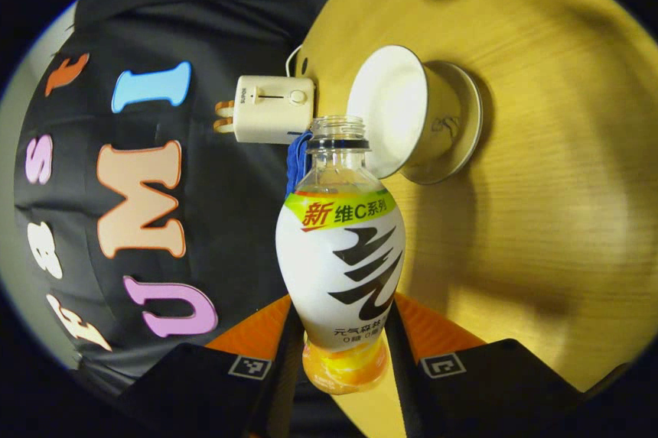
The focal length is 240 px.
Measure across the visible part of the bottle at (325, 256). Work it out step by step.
Physical span ≈ 5.0 cm
Edge pixels: (279, 264), (404, 243)
Apparent span = sqrt((404 - 279)^2 + (264 - 243)^2) = 127 px
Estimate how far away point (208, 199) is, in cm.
62.2
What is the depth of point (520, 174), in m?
0.11
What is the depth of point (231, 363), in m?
0.06
